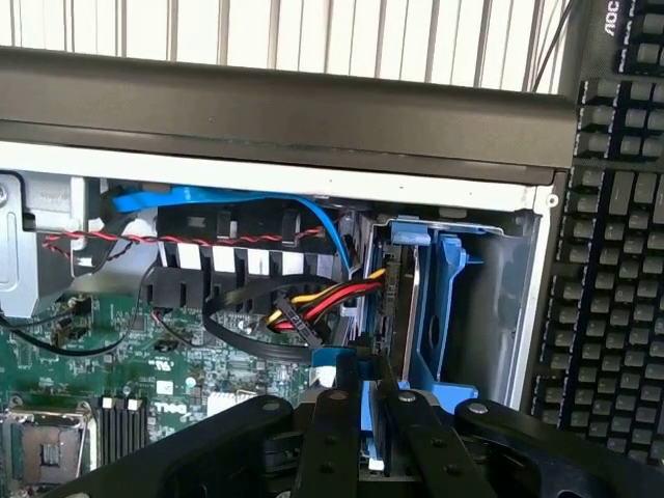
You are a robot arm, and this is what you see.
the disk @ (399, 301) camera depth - 7.6in
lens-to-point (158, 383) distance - 13.4in
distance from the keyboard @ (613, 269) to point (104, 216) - 13.8in
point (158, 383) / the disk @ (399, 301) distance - 9.7in
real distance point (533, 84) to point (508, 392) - 10.0in
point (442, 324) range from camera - 8.5in
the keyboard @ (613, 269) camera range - 12.4in
